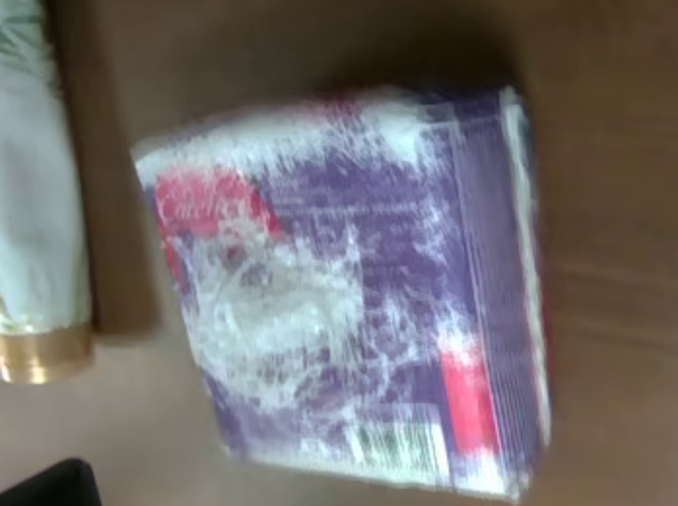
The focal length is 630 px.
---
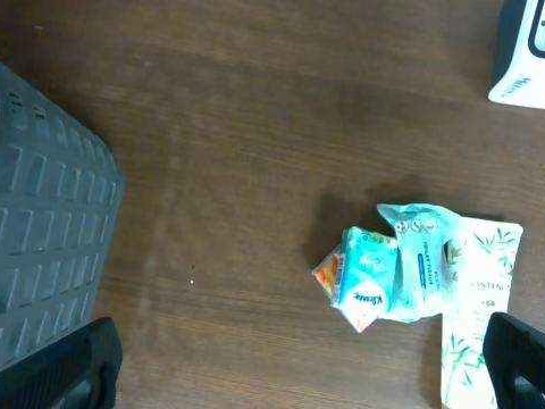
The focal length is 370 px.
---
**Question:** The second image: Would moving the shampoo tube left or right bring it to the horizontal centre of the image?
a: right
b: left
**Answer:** b

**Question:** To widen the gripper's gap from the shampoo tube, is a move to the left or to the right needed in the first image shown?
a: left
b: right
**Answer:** b

